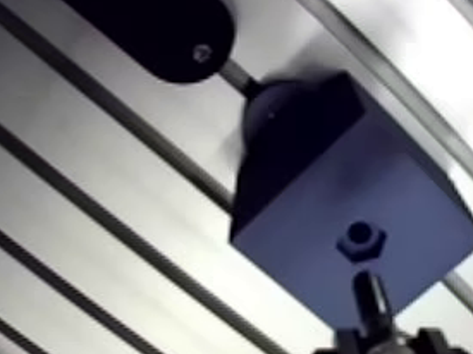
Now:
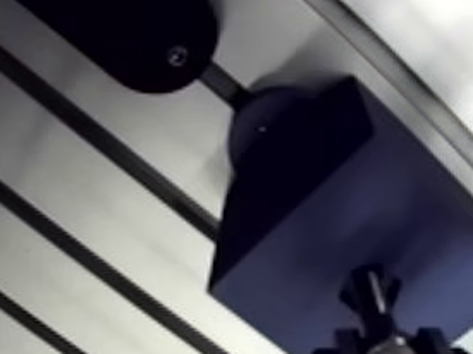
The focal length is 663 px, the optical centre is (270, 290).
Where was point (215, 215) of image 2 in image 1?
[230, 190]
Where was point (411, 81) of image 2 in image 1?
[395, 76]
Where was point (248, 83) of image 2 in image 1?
[259, 76]
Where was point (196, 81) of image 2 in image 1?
[216, 74]
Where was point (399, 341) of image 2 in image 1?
moved
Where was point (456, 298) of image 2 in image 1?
[431, 248]
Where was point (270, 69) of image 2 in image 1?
[278, 65]
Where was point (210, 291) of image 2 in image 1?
[231, 241]
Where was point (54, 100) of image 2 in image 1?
[92, 89]
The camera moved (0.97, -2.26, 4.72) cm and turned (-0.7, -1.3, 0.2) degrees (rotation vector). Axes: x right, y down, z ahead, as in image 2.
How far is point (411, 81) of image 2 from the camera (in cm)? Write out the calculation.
In image 1: (395, 76)
Lens distortion: too large to triangulate
Estimated depth: about 24.6 cm
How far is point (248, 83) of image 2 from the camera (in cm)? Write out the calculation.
In image 1: (259, 76)
Lens distortion: too large to triangulate
Estimated depth: about 24.3 cm
